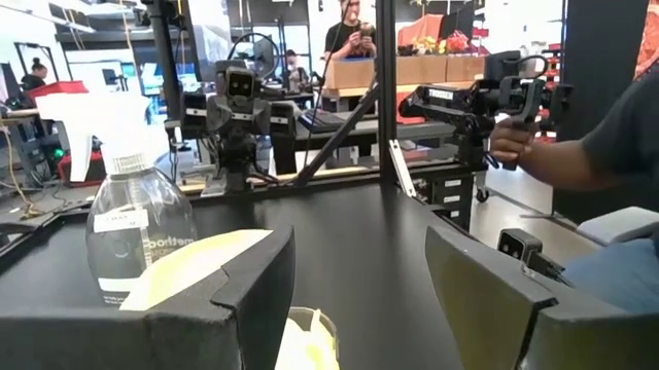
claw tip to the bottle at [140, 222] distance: 0.205 metres.
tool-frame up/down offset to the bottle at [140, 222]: Down: 0.053 metres.
